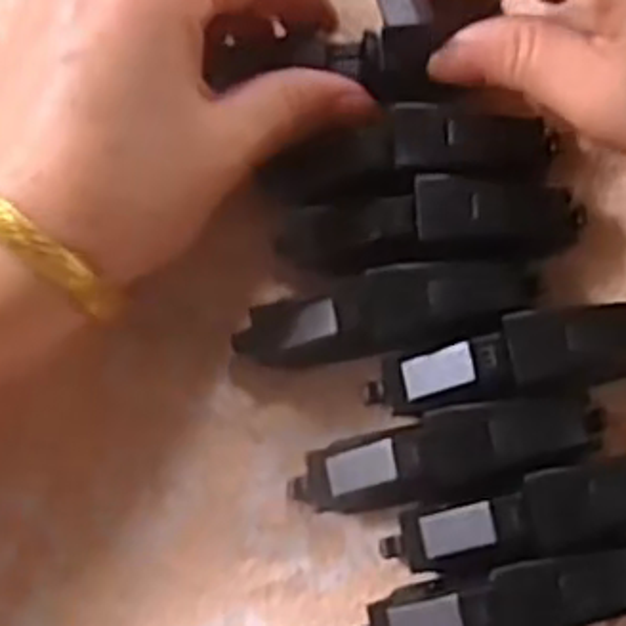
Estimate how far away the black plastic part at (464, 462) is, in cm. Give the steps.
Opposite edges: (288, 489), (601, 420)
True span ≈ 8.2 cm
Span in the image = √((601 − 288)² + (489 − 420)²) = 321 px
Focal length ≈ 1080 px
Depth = focal length × true span ÷ span in the image = 1080 × 8.2 ÷ 321 = 27.6 cm
